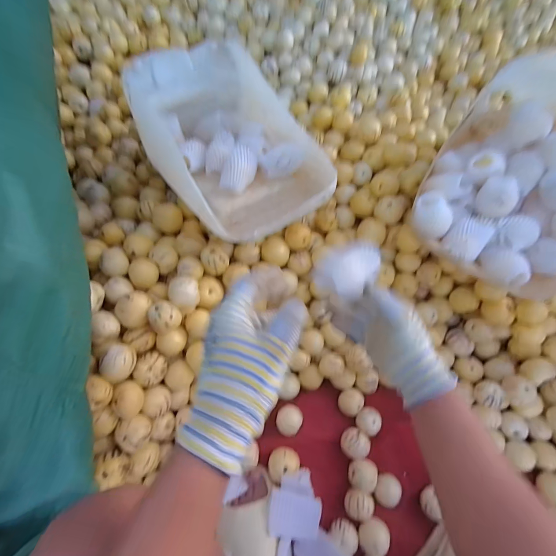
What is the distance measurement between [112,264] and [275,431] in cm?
48.3

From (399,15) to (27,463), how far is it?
5.235 feet

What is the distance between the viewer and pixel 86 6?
1.020 meters

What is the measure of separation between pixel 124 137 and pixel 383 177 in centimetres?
71.1

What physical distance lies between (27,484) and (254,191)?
61.5 centimetres

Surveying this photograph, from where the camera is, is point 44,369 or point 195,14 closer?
point 44,369

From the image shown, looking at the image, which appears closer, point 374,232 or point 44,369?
point 44,369

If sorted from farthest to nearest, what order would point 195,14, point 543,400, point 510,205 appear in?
point 195,14, point 543,400, point 510,205

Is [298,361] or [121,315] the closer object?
[121,315]

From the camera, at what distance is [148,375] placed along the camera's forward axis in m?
0.560

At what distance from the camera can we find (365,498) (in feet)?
1.977

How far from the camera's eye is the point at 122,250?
24.89 inches

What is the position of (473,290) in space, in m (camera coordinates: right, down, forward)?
(0.445, 0.028, 0.711)

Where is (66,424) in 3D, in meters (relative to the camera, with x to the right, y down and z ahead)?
(-0.296, 0.205, 0.438)

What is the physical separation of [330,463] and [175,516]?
1.715 feet

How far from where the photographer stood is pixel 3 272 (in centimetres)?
36.8

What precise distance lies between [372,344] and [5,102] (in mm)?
547

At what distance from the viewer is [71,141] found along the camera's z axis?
909mm

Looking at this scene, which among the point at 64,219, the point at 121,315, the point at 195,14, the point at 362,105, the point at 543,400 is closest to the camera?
the point at 64,219

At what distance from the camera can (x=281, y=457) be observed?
24.53 inches

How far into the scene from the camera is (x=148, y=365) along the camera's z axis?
1.856 feet

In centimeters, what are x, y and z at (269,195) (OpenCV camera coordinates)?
(-1.7, -17.7, 67.2)

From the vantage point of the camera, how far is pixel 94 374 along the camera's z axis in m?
0.549
